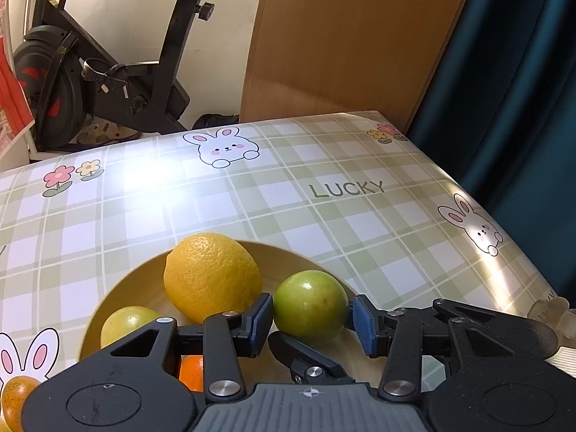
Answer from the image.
If the image is split into two equal columns numbered 0 and 1 from the right, which holds the plate at <142, 287>, column 0 or column 1?
column 1
Turned a quarter turn counterclockwise, would the lemon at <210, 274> sit above the green fruit at <310, 301> in the picture?
no
Which side of the frame, left or right, would you cut away to lose the lemon while keeping the green fruit at <310, 301>?
left
